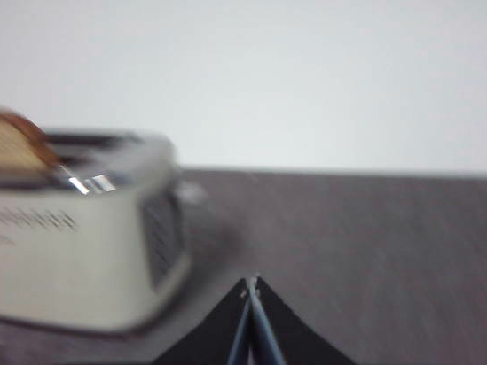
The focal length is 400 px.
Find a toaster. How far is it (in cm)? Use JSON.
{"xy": [77, 247], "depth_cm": 35.0}
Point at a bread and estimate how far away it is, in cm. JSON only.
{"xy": [2, 142], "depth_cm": 35.5}
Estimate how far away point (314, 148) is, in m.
0.768
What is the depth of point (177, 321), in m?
0.428
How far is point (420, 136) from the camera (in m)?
0.714
